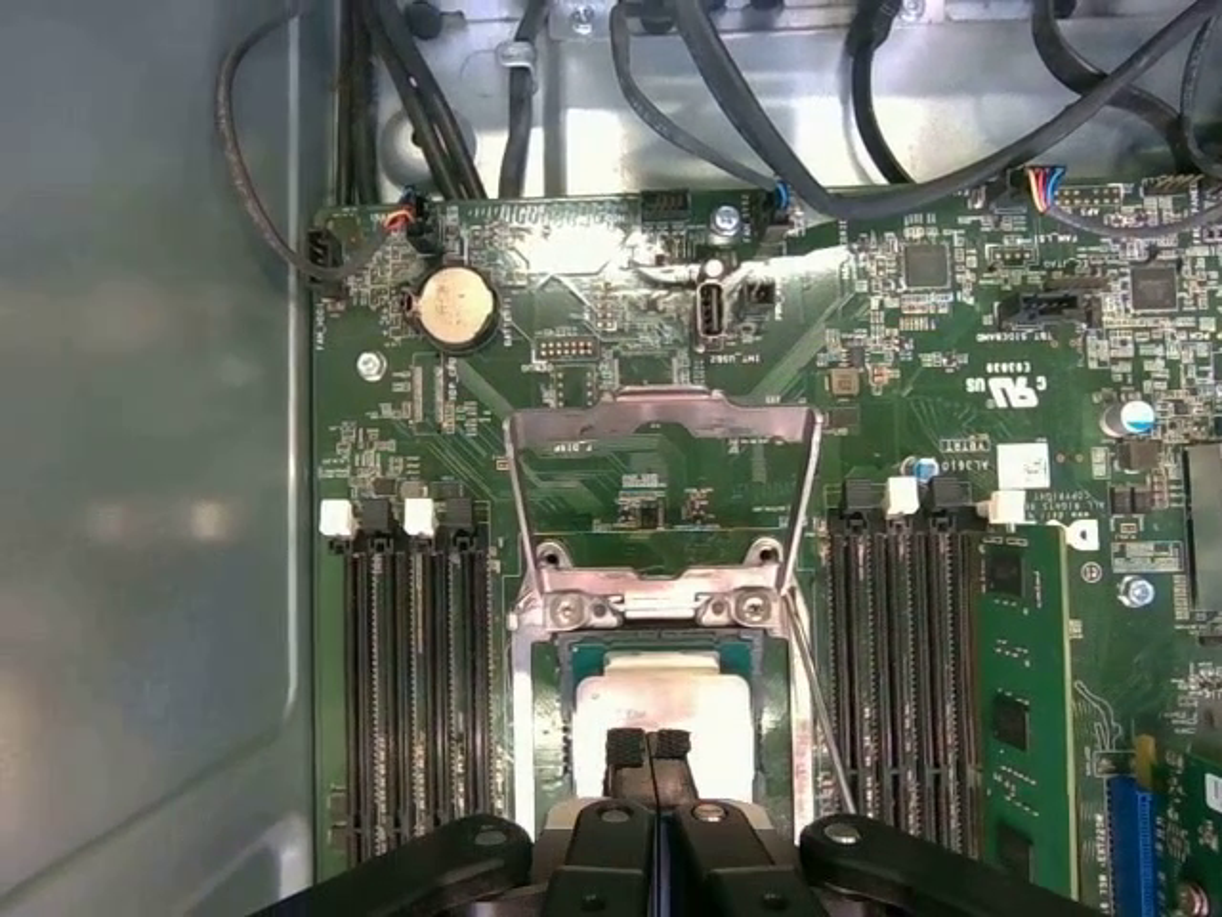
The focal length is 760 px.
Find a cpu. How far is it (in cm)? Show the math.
Position in the image: (724, 713)
Opposite edges: (571, 726), (753, 726)
Apparent size = 753 - 571 = 182 px
Real size: about 4.4 cm
Distance from the camera = focal length * real size / apparent size = 760 * 4.4 / 182 = 18.4 cm
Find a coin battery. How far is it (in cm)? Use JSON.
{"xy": [455, 308], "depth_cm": 19.4}
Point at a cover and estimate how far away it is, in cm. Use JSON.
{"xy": [659, 409], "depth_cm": 14.0}
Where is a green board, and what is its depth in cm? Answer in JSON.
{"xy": [917, 383], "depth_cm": 19.5}
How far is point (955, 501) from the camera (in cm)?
17.4
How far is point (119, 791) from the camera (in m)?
0.127
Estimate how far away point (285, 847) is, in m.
0.186
